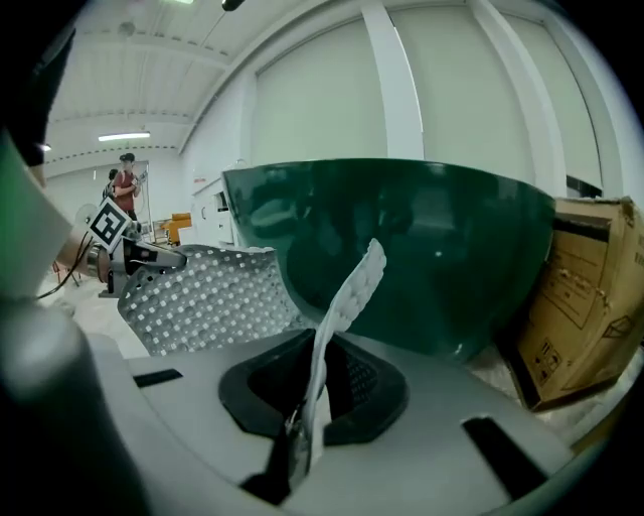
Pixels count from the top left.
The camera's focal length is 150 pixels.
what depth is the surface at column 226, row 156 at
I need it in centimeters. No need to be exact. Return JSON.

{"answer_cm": 162}

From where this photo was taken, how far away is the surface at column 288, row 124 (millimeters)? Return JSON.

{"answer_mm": 1199}

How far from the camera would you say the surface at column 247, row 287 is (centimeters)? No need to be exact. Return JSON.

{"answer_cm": 29}

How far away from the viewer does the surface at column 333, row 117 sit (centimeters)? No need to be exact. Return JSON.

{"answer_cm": 97}

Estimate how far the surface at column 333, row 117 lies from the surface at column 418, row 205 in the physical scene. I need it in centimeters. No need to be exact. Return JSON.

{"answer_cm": 128}

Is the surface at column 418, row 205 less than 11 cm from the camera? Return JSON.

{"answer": false}

